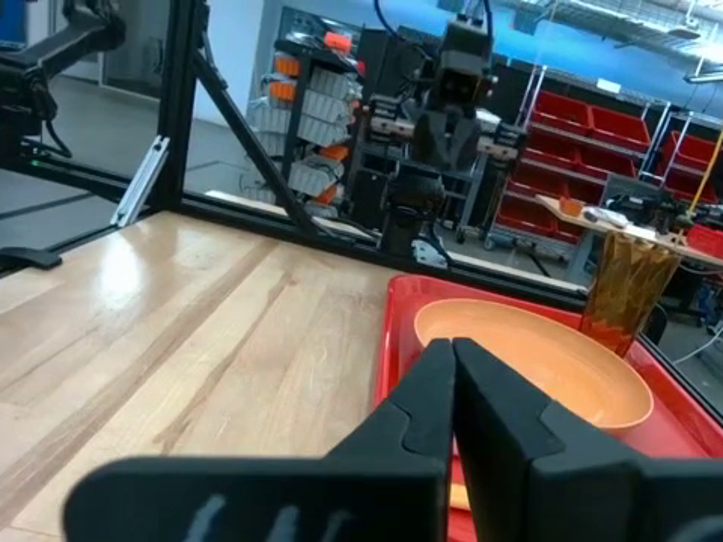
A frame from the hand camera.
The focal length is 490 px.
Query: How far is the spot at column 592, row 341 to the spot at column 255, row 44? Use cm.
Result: Around 509.1 cm.
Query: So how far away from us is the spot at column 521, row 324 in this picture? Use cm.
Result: Around 57.8 cm.
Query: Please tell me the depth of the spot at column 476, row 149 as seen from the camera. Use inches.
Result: Around 21.2 in.
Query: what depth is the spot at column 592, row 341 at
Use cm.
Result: Around 55.0 cm.
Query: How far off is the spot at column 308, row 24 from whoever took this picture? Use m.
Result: Around 4.778 m.
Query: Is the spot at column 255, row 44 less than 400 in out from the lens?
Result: Yes.
